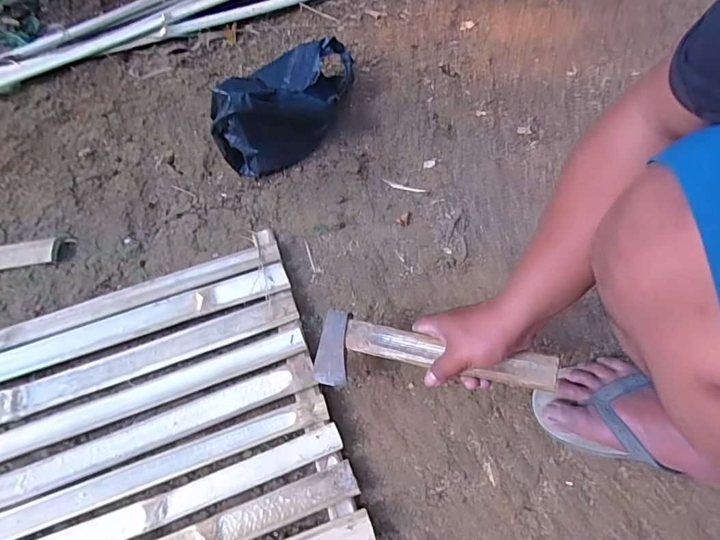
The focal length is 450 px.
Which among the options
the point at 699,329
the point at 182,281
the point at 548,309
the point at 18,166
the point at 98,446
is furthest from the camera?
the point at 18,166

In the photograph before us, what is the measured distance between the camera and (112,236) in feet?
2.434

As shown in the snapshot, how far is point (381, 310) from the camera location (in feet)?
2.090

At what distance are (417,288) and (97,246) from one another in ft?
1.707

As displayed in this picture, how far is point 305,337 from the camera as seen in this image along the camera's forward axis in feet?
1.990

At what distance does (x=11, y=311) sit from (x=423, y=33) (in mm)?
895

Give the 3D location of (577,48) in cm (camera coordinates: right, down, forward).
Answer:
(43.0, -43.9, 88.9)

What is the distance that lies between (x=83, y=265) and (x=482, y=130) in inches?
27.70

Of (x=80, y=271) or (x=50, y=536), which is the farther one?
(x=80, y=271)

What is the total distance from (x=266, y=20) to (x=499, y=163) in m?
0.641

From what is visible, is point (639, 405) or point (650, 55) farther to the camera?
point (650, 55)

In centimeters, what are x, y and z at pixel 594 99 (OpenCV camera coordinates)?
(42.8, -31.1, 82.1)

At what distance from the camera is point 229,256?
68.3 centimetres

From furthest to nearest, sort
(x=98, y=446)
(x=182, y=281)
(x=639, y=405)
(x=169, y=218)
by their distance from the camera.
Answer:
(x=169, y=218) → (x=182, y=281) → (x=98, y=446) → (x=639, y=405)

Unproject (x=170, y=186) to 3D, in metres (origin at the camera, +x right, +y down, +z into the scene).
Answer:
(-0.333, -0.147, 0.790)

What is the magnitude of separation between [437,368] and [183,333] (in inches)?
13.99

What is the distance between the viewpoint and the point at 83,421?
0.574m

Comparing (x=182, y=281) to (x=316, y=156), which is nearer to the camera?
(x=182, y=281)

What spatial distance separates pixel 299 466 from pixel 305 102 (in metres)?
0.527

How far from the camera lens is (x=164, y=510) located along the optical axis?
507mm

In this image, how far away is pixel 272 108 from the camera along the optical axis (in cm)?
67.5

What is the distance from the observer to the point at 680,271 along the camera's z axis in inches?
8.77

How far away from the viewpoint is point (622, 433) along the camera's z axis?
0.492 metres
